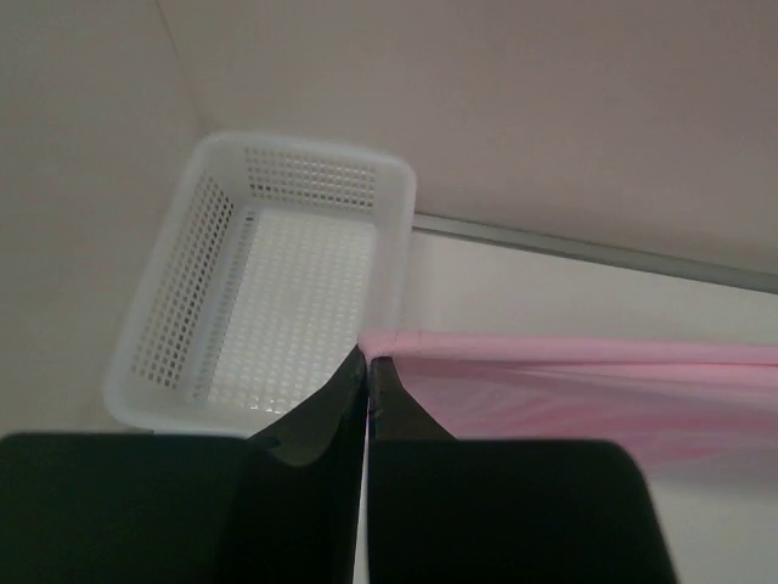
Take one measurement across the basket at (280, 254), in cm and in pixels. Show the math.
Physical size ≈ 25.3 cm
Edges: (152, 254), (369, 327)
Size in the image = sqrt((369 - 152)^2 + (327 - 254)^2) = 229 px
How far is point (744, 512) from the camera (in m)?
0.55
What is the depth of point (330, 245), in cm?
63.4
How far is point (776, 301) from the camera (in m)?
0.66
